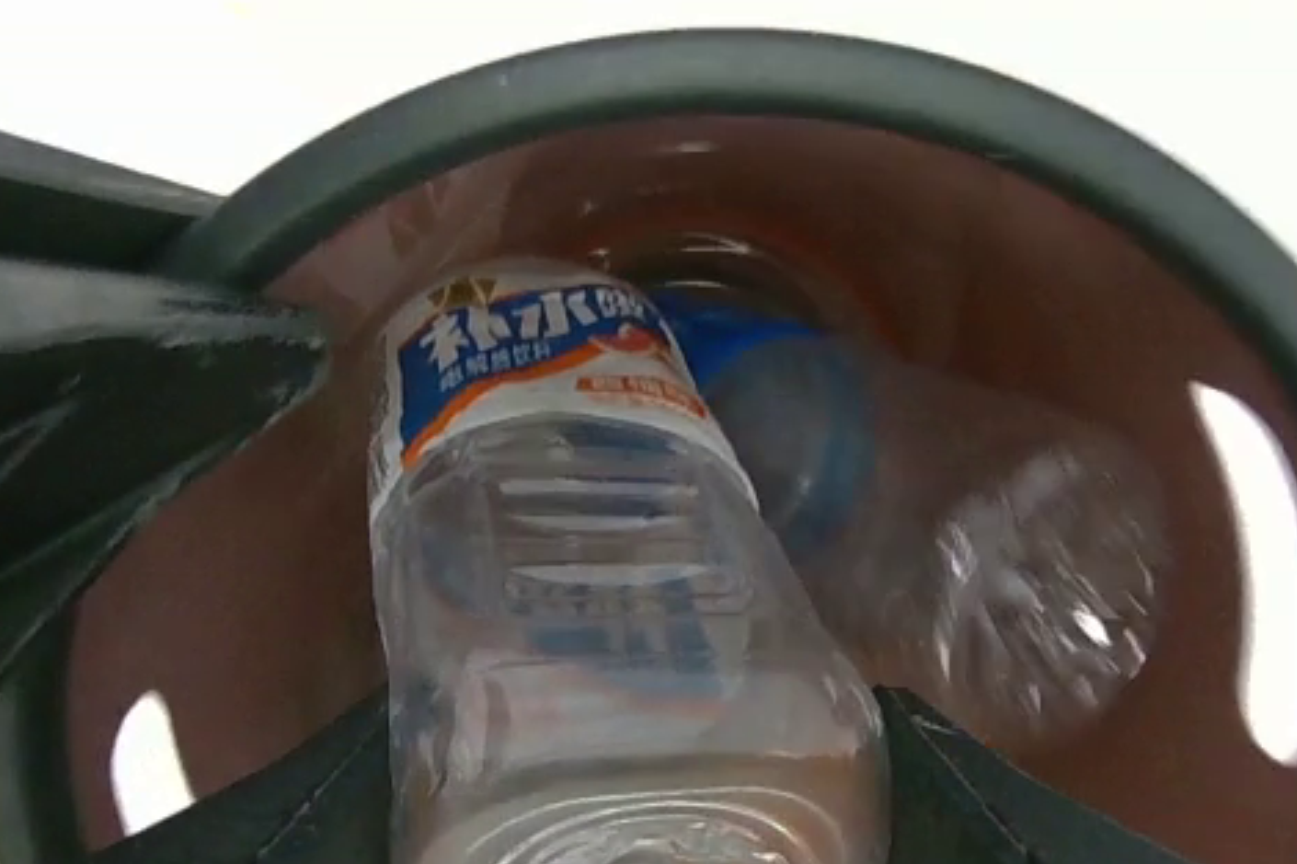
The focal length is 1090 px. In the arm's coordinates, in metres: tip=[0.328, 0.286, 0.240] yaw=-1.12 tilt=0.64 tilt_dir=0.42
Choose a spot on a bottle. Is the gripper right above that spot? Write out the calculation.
Bottle: pixel (641, 749)
Spot straight below the gripper: (649, 704)
Offset right in the picture ≈ -0.001 m
Offset up in the picture ≈ 0.008 m, after correcting for the viewing angle (in raw pixels, the point is below the landing spot)
Picture right, in the arm's axes = (cos(yaw), sin(yaw)) = (cos(-1.12), sin(-1.12)) = (0.436, -0.900)
Picture up, in the arm's axes = (-sin(yaw), cos(yaw)) = (0.900, 0.436)
Move = offset right × picture right + offset up × picture up = -0.001 × (0.436, -0.900) + 0.008 × (0.900, 0.436) = (0.007, 0.004) m
New position = tip + move = (0.328, 0.286) + (0.007, 0.004) = (0.335, 0.290) m
Length of the move = √(0.007² + 0.004²) = 0.008 m
Lined up (within 0.02 m)? 0.008 < 0.02, so yes
